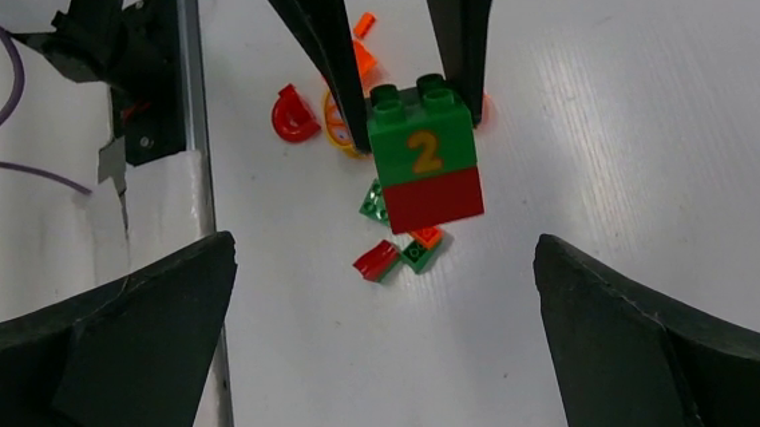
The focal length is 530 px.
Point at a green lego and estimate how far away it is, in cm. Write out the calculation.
Position in the image: (419, 126)
Opposite edges: (369, 139), (470, 117)
Apparent span = sqrt((470 - 369)**2 + (139 - 117)**2) = 103 px
Physical span ~ 3.1 cm
Depth = focal length * physical span / apparent span = 530 * 3.1 / 103 = 16.0 cm
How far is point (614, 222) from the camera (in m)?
0.38
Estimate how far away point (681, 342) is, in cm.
7.4
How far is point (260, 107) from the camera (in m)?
0.52
